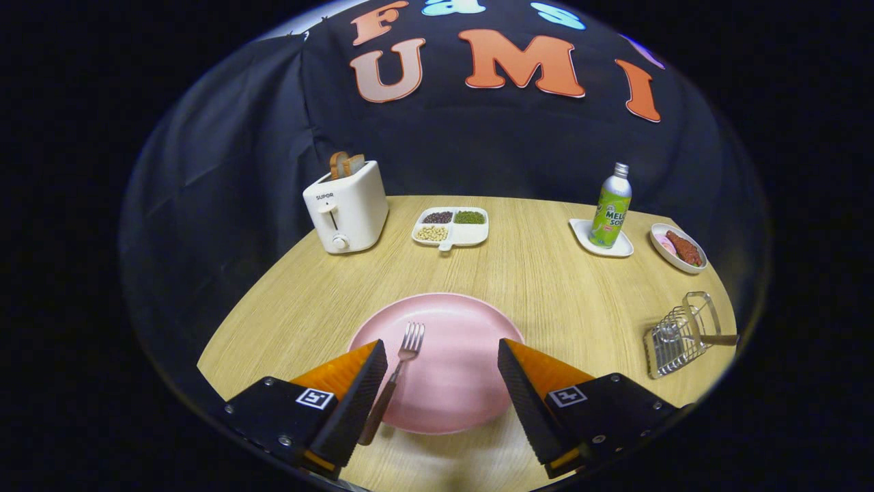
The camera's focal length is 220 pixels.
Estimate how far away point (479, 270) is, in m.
0.377
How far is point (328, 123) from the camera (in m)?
0.659
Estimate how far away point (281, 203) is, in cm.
75.7
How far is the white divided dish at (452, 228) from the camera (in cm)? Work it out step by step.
Actual size: about 16.1 cm
Edge pixels: (413, 229), (488, 229)
Size in the image = 488 - 413 = 75 px
Depth = focal length * actual size / size in the image = 220 * 16.1 / 75 = 47.2 cm
